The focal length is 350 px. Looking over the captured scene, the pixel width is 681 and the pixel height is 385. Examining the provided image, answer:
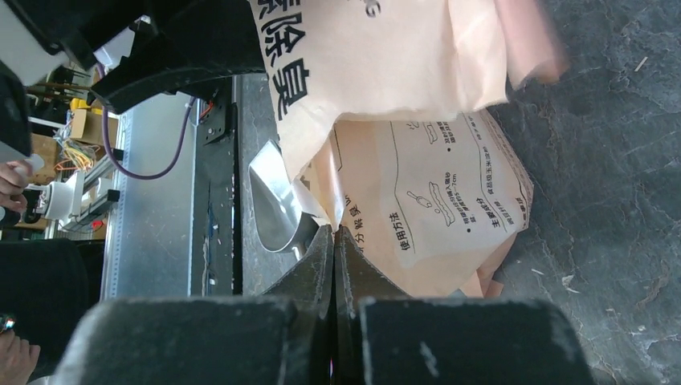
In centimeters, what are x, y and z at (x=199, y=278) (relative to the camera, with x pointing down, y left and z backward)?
(13.2, 21.5, -53.1)

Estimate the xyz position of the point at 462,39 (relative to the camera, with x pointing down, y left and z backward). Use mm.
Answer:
(-58, -47, -130)

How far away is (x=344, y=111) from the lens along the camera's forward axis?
0.438ft

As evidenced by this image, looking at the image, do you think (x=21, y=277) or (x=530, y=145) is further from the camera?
(x=21, y=277)

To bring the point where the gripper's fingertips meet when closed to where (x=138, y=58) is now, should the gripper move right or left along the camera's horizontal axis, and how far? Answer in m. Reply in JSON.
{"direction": "left", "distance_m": 0.104}

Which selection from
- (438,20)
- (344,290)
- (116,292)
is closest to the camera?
(344,290)

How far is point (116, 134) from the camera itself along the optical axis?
951 mm

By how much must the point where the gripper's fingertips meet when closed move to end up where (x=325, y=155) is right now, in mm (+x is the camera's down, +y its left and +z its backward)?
(-33, 3, 11)

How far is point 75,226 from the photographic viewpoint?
984 millimetres

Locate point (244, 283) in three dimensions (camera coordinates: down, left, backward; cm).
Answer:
(12.1, 12.6, -46.1)

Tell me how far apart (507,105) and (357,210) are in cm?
19.0

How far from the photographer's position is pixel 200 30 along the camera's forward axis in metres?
0.184

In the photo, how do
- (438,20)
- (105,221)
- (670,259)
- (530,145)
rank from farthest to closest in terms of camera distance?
(105,221)
(530,145)
(670,259)
(438,20)

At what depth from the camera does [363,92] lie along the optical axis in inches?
5.27

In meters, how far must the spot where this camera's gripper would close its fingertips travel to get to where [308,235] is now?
0.213

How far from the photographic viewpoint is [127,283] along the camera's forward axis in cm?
73.3

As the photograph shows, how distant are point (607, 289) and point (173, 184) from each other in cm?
65.5

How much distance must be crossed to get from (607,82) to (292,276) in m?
0.251

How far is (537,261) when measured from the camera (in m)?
0.238

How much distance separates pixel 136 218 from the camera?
2.469 ft

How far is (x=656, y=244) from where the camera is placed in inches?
7.84

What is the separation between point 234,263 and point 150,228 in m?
0.316

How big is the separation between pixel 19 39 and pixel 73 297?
940mm

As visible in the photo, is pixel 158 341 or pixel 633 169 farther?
pixel 633 169

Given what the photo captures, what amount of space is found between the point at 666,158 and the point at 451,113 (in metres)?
0.164

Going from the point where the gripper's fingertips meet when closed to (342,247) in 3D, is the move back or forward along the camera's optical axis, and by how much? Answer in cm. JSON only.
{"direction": "back", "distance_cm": 3.5}

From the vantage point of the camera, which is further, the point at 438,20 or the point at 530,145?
the point at 530,145
